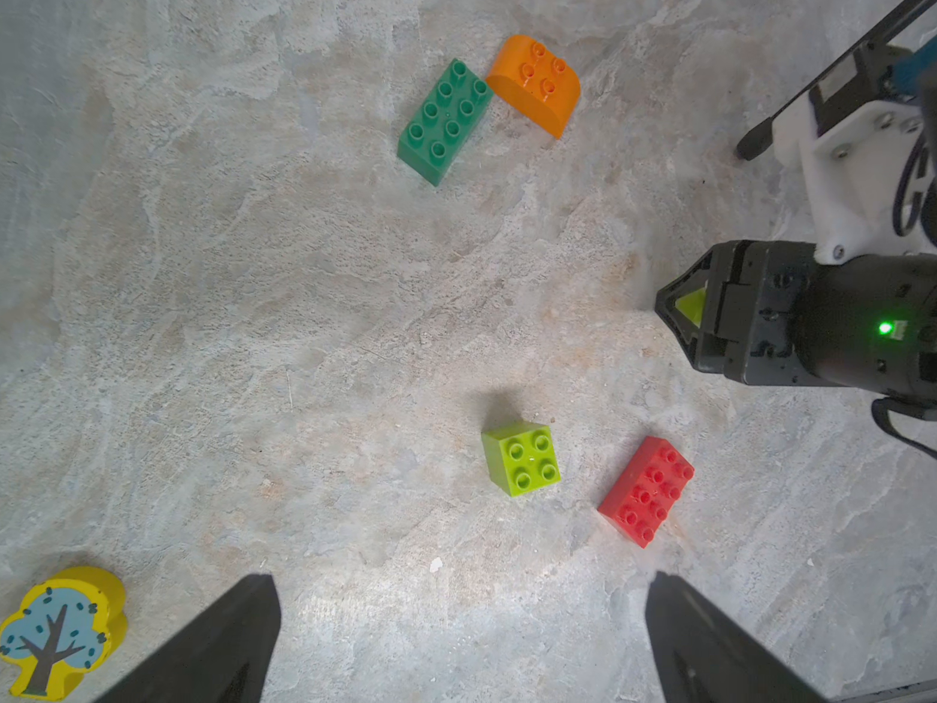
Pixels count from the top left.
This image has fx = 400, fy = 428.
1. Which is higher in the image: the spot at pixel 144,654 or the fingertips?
the fingertips
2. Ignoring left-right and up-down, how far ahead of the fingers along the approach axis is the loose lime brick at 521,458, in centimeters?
11.4
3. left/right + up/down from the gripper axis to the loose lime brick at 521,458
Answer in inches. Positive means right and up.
[1.2, -2.2]
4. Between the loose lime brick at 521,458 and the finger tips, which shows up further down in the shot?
the finger tips
